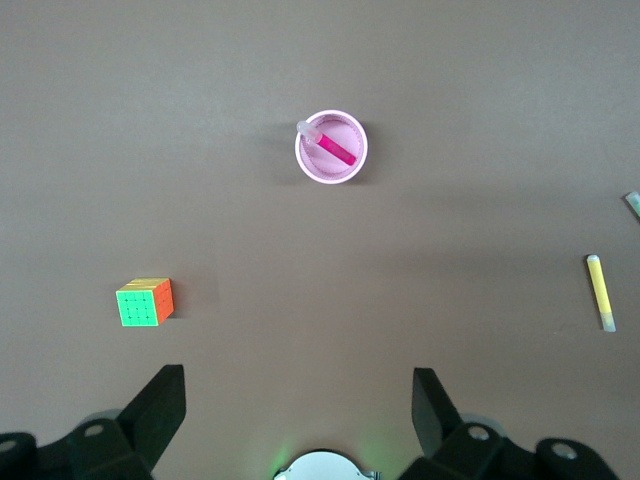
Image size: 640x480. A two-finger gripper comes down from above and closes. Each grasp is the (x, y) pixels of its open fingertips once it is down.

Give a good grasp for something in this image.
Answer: [[294, 111], [329, 160]]

